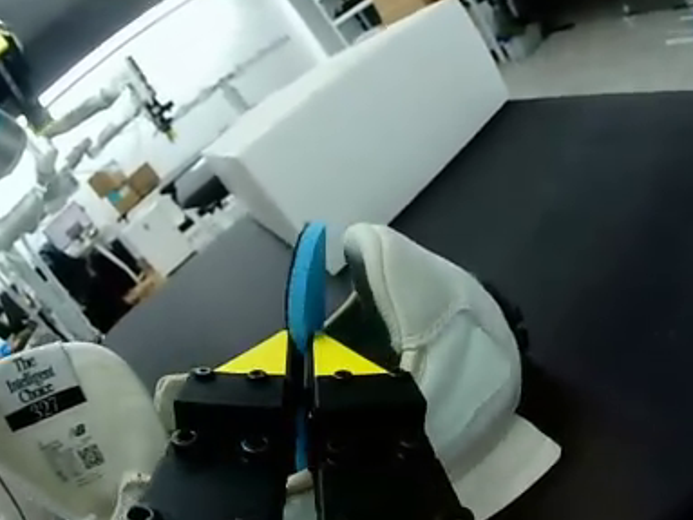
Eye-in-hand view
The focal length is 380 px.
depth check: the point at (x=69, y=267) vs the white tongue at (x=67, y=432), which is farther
the point at (x=69, y=267)
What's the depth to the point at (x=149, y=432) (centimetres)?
12.2 cm
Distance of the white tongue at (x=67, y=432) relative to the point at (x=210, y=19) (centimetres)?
495.4 cm
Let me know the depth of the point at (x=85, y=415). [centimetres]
11.3 cm
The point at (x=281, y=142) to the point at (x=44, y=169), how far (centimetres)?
134.1 cm
